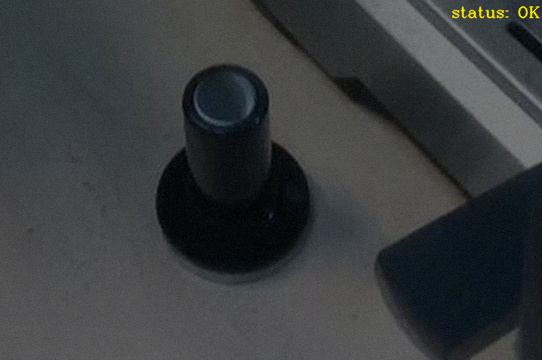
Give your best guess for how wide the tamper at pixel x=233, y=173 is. 0.046 metres.
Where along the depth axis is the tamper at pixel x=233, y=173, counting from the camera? 0.347 metres.
